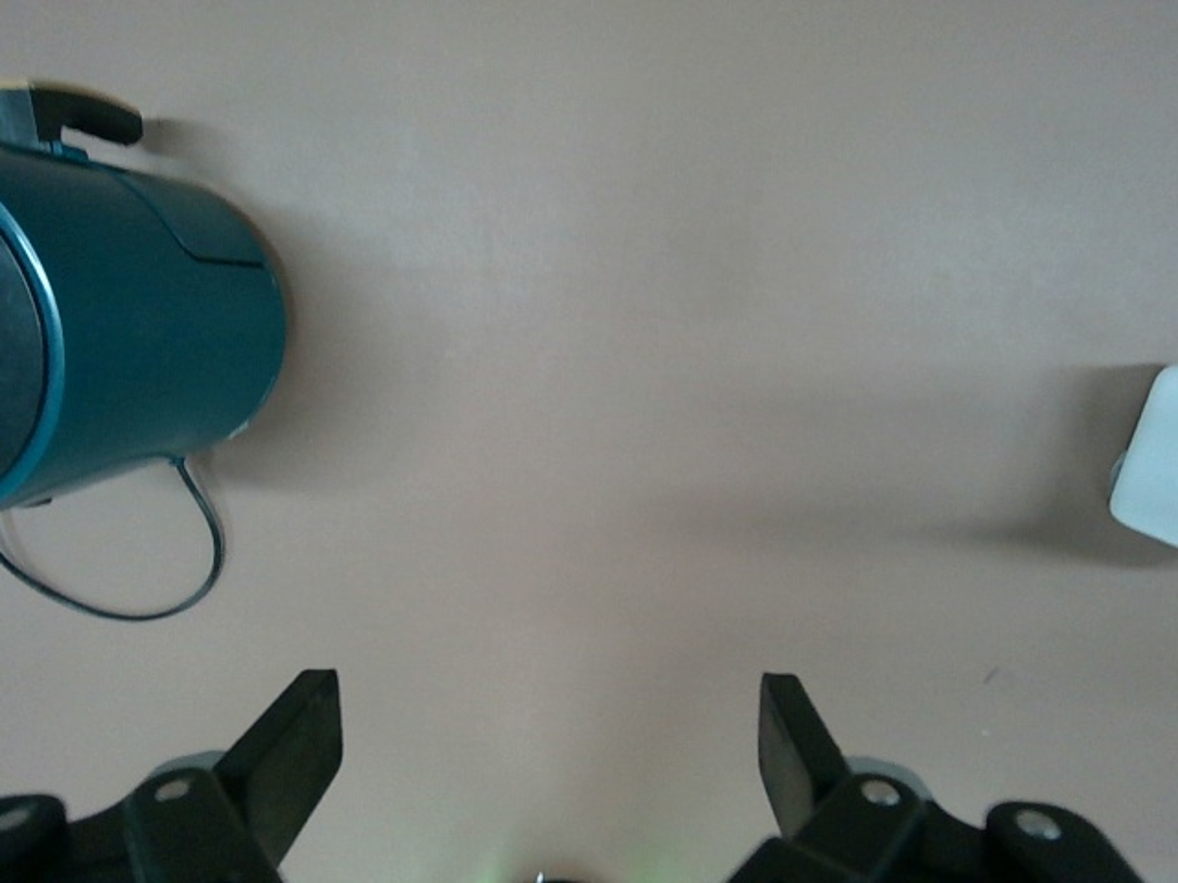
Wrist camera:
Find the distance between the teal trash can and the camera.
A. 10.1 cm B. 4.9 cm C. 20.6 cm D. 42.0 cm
D.
